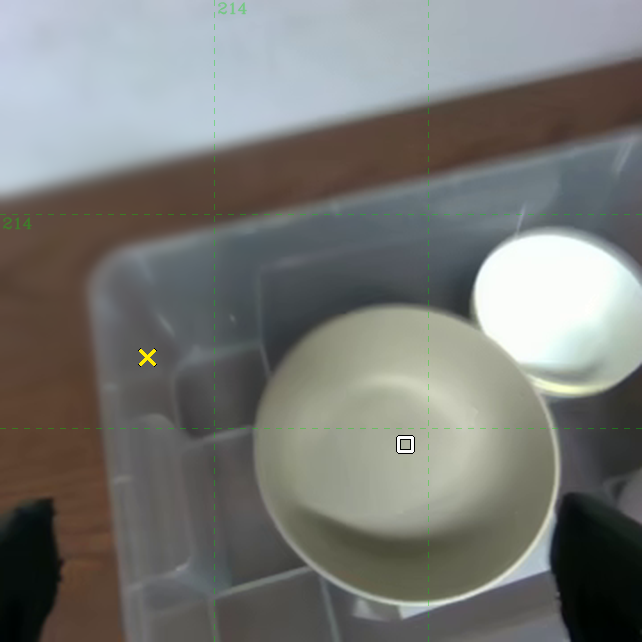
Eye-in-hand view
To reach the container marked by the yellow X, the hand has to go left.
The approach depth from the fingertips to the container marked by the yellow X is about 10.2 inches.
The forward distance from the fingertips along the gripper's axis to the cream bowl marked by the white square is 8.9 inches.
